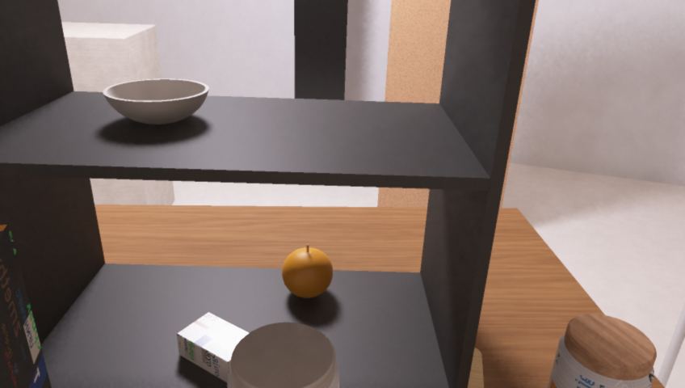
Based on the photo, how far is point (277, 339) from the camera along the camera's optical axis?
38.5 cm

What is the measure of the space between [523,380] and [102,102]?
522 millimetres

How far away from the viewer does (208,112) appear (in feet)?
1.70

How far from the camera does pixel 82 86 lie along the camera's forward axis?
2131mm

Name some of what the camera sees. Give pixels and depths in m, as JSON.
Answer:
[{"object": "jar", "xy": [603, 355], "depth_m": 0.398}, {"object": "bowl", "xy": [155, 92], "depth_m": 0.522}, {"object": "box", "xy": [210, 343], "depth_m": 0.501}]

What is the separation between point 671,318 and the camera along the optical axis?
79.87 inches

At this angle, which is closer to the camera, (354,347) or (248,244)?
(354,347)

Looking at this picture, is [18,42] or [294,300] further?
[294,300]

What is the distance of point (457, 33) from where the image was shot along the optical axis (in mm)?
506

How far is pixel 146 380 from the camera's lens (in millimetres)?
491

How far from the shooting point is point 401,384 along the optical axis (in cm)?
49.8

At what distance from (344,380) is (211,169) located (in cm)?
25.2

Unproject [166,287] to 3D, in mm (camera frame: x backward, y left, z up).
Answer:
(-630, 215, -114)

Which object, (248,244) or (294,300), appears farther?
(248,244)

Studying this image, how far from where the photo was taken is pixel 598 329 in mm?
427

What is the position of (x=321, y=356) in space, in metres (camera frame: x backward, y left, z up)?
(-0.370, 0.015, -0.116)

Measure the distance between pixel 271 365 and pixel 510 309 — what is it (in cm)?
37.5

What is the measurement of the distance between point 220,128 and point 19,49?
0.20 metres
